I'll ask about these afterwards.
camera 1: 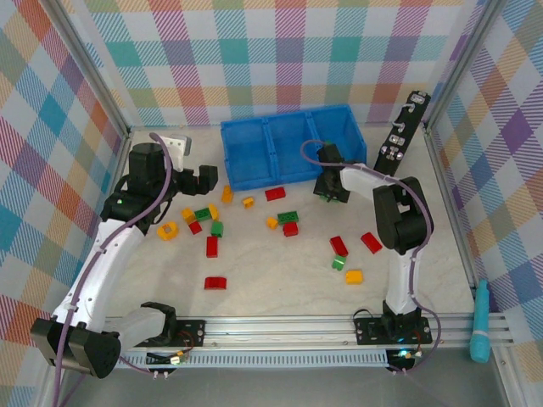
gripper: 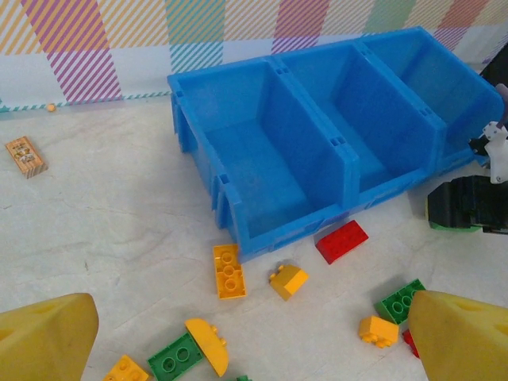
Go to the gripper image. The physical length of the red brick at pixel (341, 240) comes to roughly 6.6cm.
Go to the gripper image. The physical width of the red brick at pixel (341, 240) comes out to 3.1cm.
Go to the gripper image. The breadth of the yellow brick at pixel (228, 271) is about 3.1cm.
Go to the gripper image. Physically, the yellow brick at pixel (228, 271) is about 6.3cm in length.
